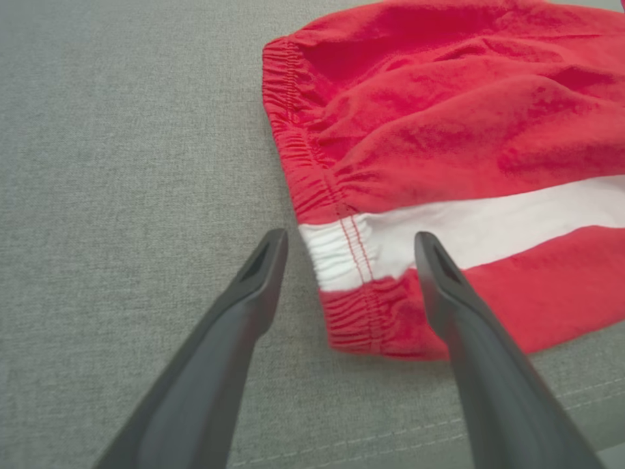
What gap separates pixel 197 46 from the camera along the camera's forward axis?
24.0 cm

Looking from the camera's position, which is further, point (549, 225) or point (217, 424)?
point (549, 225)

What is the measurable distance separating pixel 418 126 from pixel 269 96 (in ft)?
0.292

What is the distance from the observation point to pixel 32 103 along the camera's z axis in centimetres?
20.2

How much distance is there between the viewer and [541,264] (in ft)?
0.433

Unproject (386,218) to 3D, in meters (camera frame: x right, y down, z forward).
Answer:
(0.027, -0.006, 0.114)

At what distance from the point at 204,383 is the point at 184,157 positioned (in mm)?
142

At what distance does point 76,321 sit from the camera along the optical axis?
13.7 cm

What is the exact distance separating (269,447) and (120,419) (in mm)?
57

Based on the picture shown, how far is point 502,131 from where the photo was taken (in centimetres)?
14.5

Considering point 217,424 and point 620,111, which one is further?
point 620,111

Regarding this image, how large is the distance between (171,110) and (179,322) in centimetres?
13.0

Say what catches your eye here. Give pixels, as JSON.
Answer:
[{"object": "elastic waistband", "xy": [302, 163]}]

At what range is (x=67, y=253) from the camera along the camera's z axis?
14.9cm

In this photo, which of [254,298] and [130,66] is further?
[130,66]

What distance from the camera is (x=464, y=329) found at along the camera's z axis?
0.069 meters

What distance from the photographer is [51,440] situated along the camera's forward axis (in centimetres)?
12.3

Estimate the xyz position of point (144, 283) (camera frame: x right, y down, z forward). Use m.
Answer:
(-0.073, 0.021, 0.144)
